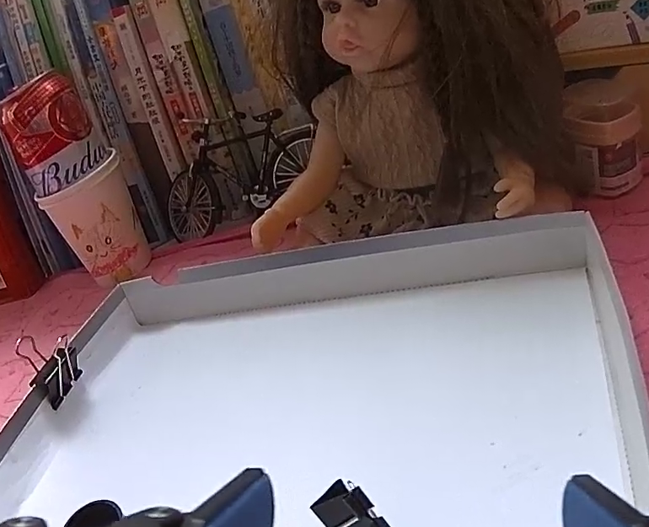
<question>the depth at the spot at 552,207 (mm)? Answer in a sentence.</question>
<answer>The camera is 350 mm from the spot at 552,207.</answer>
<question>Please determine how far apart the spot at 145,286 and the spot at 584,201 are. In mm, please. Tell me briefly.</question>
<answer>roughly 300 mm</answer>
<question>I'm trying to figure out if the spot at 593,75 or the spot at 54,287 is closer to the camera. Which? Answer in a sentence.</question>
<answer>That's the spot at 593,75.</answer>
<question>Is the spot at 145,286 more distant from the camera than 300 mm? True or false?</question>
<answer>True.</answer>
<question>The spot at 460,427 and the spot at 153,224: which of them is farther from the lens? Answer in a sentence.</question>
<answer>The spot at 153,224 is more distant.</answer>
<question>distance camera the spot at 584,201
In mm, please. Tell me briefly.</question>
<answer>Roughly 398 mm from the viewpoint.</answer>
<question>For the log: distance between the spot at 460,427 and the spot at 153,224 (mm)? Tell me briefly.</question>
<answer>Just about 394 mm.</answer>
